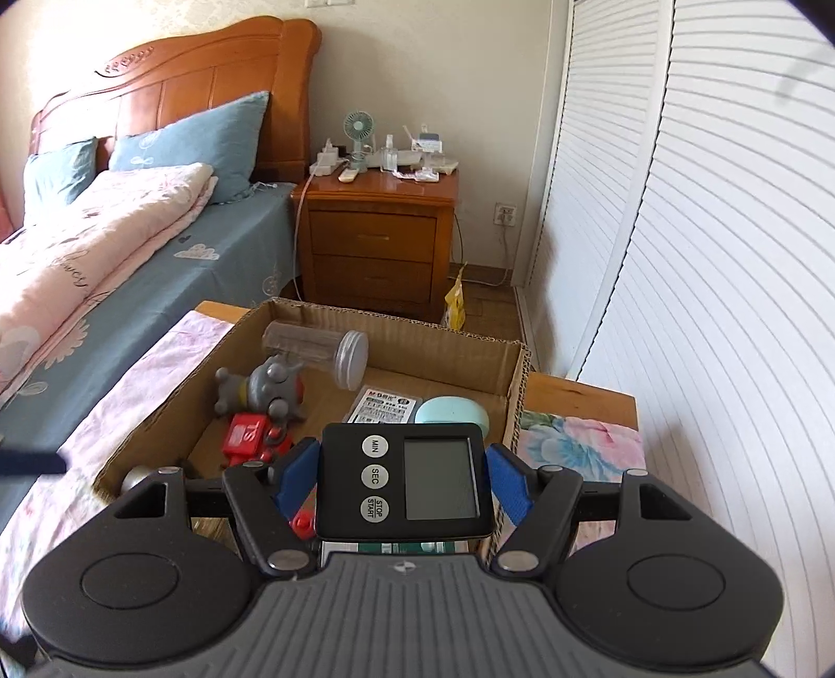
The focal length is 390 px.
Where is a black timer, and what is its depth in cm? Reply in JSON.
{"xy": [390, 481], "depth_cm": 12.7}
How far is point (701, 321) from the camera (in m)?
0.357
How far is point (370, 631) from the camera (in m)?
0.041
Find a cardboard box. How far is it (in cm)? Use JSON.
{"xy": [424, 361], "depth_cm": 35.0}
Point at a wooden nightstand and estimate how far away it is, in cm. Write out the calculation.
Pixel: (375, 239)
Opposite edges: (298, 236), (450, 247)
Apparent size = sqrt((450 - 298)^2 + (247 - 236)^2) = 152 px
True size: about 45.4 cm
Distance = focal length * true size / apparent size = 390 * 45.4 / 152 = 116.5 cm
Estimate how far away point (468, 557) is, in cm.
5.5
